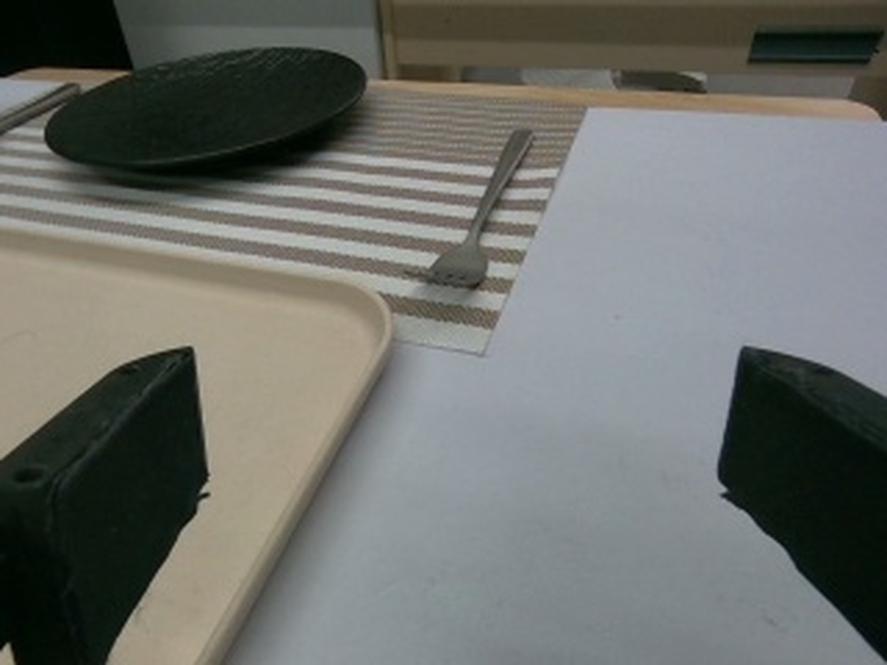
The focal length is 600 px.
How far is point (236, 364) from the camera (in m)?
0.222
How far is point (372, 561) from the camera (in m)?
0.162
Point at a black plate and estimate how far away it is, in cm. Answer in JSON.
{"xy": [200, 109], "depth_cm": 41.6}
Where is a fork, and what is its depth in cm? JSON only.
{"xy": [458, 270], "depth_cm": 26.1}
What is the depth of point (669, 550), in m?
0.158
